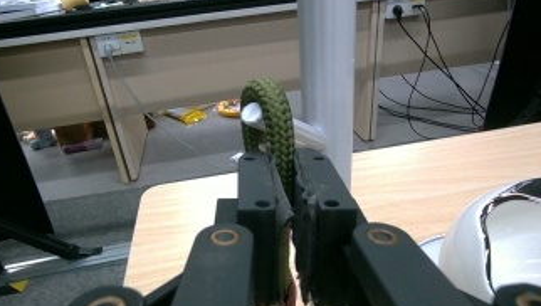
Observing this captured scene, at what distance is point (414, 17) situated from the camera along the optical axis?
154.8 centimetres

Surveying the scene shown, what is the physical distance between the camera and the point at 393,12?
1521 millimetres

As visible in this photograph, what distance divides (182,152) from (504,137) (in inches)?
62.99

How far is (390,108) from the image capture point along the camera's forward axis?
79.93 inches

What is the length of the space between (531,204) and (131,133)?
1719mm

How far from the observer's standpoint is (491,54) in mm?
1711

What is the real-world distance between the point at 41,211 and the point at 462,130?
1826 mm

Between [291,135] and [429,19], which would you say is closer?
[291,135]

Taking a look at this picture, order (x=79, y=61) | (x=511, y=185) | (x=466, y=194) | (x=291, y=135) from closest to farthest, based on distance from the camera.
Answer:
(x=291, y=135) < (x=511, y=185) < (x=466, y=194) < (x=79, y=61)

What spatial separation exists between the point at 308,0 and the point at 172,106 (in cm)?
151.3

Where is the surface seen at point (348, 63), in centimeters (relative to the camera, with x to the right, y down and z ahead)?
(2.7, -3.2, 12.9)

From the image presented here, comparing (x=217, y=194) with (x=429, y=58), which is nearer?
(x=217, y=194)

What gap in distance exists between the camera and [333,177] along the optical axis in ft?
0.305

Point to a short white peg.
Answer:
(257, 116)

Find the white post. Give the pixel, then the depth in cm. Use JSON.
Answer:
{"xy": [326, 52], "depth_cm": 12.5}

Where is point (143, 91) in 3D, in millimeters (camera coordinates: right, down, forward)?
(-531, -256, 1497)

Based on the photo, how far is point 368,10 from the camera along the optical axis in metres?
1.510

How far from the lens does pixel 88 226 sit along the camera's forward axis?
1406 millimetres

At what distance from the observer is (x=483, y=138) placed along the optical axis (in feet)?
1.714
